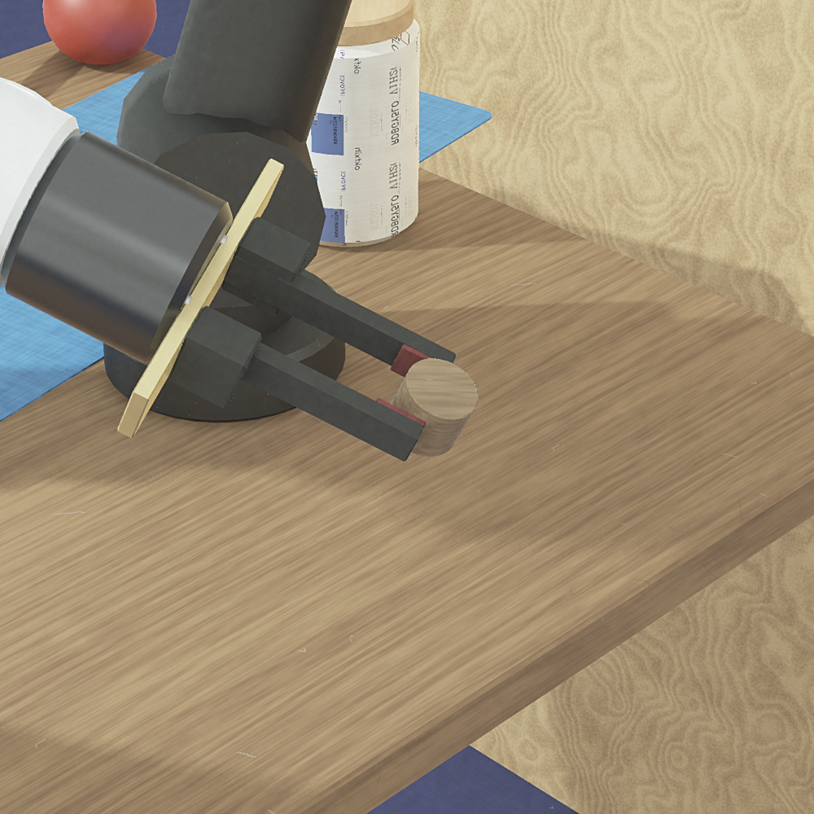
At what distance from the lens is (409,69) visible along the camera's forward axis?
138.4 centimetres

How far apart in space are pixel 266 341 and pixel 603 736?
3.010 ft

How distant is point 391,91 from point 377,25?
0.140 feet

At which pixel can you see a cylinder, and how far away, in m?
[437, 403], 0.812 m

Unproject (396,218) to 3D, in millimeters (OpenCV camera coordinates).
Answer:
(-6, -114, 1425)

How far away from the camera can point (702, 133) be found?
1731 mm

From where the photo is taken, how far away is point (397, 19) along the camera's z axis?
4.473 ft

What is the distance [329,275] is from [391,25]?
0.499 ft

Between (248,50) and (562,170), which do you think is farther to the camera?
(562,170)

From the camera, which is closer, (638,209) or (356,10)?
(356,10)

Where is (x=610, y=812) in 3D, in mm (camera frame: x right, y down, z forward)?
(183, 365, 2113)

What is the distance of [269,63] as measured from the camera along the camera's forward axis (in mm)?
1177

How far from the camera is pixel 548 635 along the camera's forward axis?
3.601 feet

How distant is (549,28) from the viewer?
180.1 cm

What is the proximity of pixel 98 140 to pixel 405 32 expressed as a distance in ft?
1.942

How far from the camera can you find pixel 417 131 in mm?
1418

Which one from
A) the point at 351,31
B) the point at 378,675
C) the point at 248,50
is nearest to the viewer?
the point at 378,675

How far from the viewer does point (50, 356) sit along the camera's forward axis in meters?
1.313
